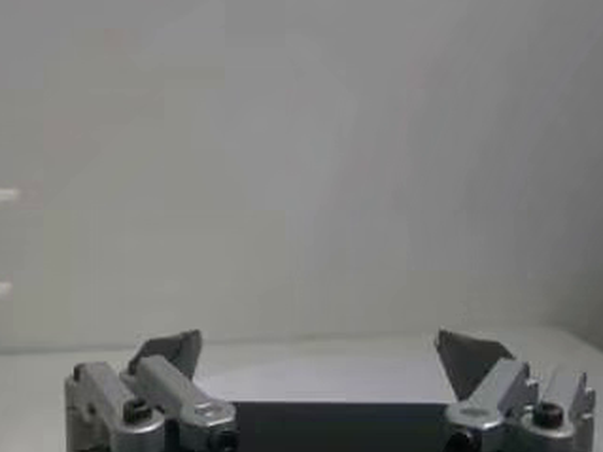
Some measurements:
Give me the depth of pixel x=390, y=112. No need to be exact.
Depth: 71cm.
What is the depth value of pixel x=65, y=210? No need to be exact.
Looks like 69cm.
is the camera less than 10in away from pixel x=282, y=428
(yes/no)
yes
